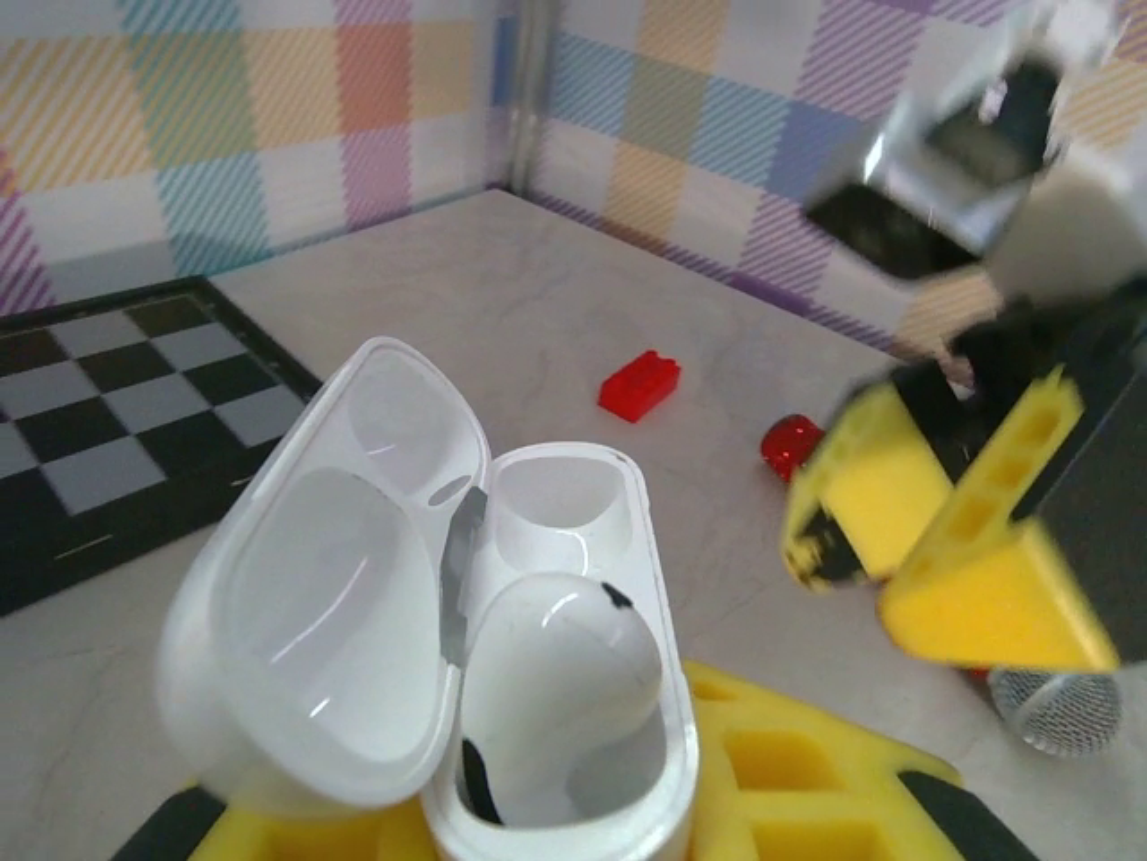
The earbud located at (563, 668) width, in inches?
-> 0.6 in
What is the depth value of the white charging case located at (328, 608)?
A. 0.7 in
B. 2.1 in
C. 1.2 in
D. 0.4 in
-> B
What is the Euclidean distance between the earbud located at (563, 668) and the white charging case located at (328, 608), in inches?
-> 0.7 in
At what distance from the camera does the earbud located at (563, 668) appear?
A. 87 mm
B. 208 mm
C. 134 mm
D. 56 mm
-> D
